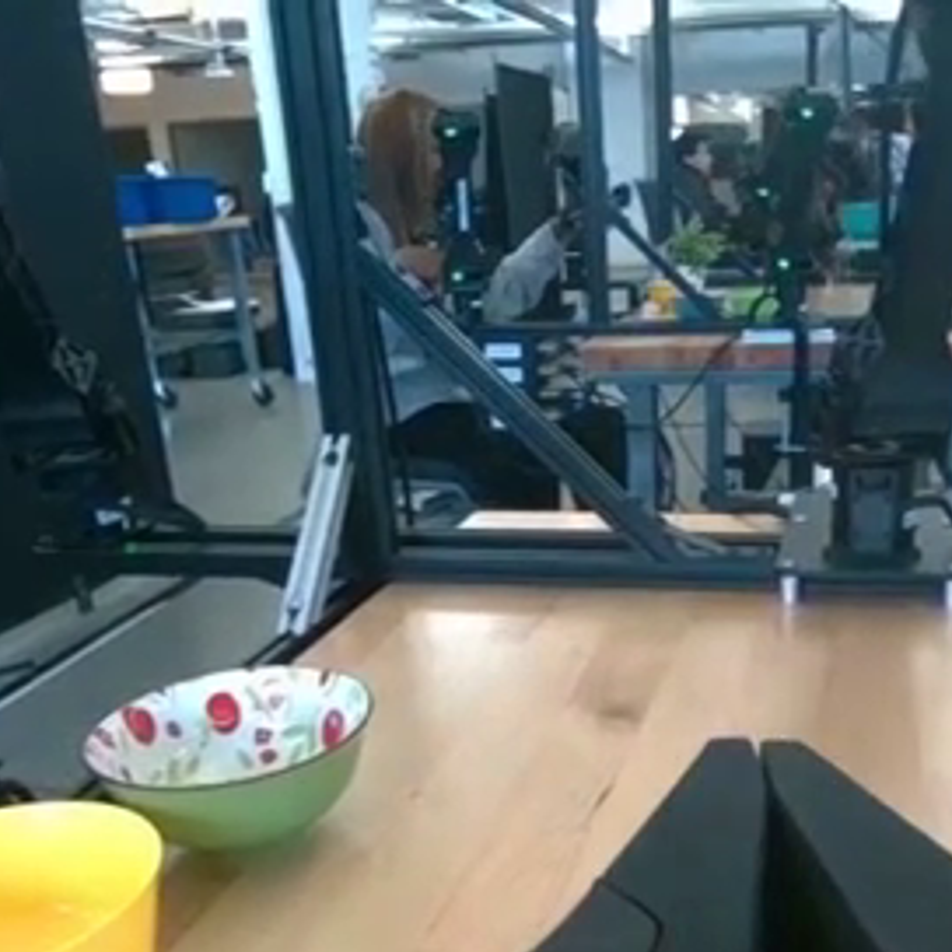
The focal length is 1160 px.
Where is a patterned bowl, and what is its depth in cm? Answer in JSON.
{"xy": [222, 792], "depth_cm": 49.7}
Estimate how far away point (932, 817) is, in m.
0.551
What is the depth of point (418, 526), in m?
1.005
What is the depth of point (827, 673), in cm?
72.2
